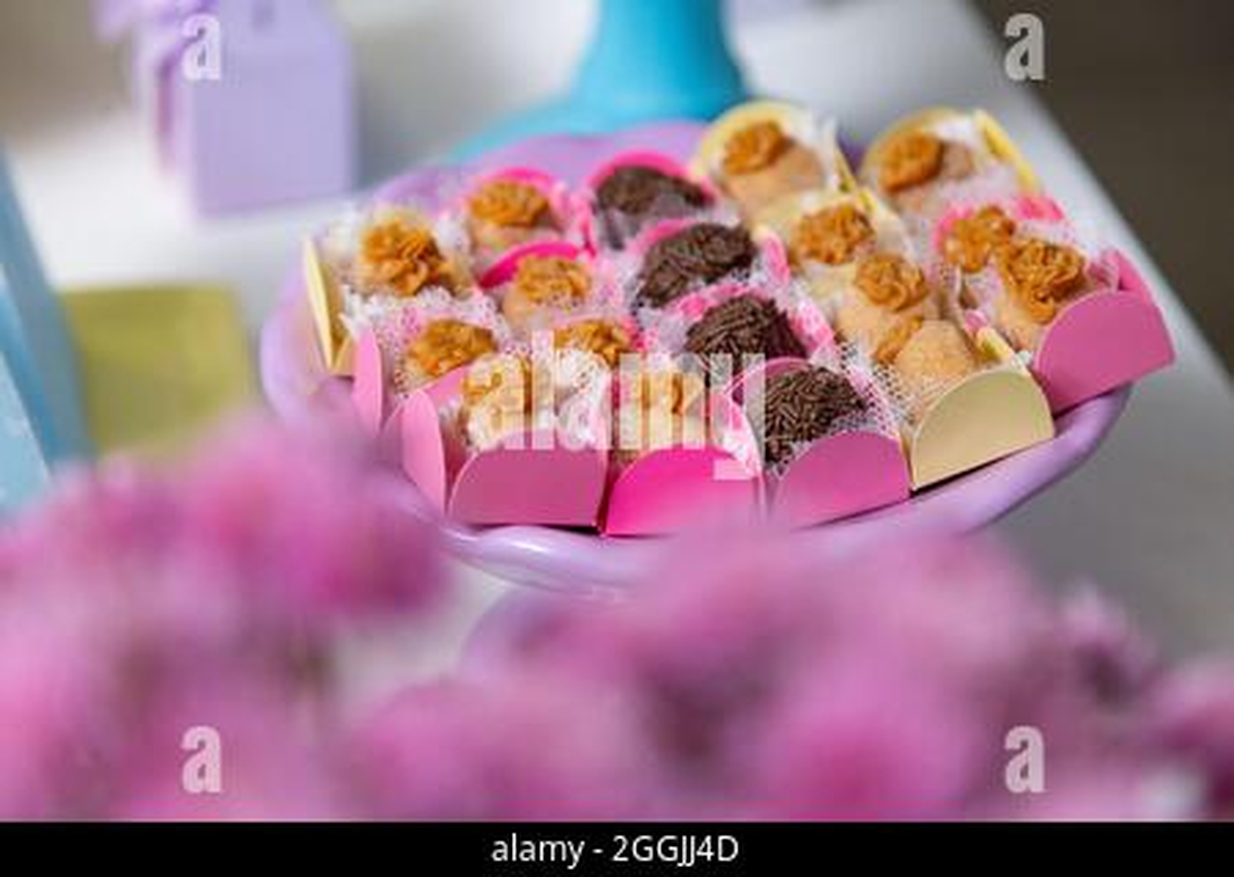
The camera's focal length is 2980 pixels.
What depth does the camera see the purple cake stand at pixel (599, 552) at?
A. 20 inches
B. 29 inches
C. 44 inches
B.
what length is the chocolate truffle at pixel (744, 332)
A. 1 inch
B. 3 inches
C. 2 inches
A.
